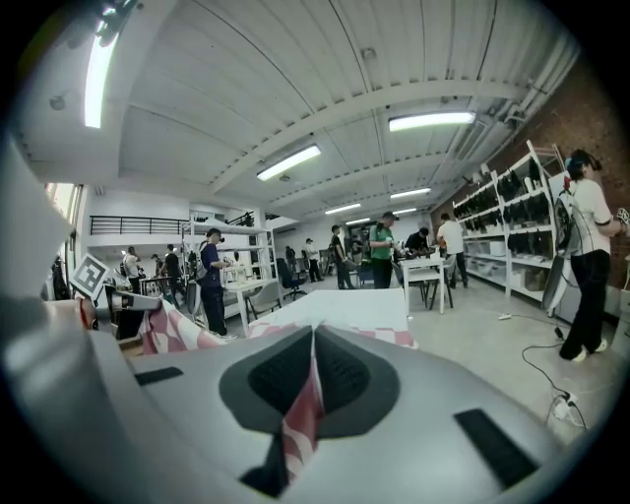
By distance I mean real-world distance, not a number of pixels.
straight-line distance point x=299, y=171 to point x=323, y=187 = 0.89 meters
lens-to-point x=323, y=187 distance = 3.71 meters
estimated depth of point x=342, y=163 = 2.90 meters
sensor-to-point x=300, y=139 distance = 2.03 meters
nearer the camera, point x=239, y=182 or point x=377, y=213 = point x=239, y=182
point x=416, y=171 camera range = 3.26 meters
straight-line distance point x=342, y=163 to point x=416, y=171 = 2.18 meters
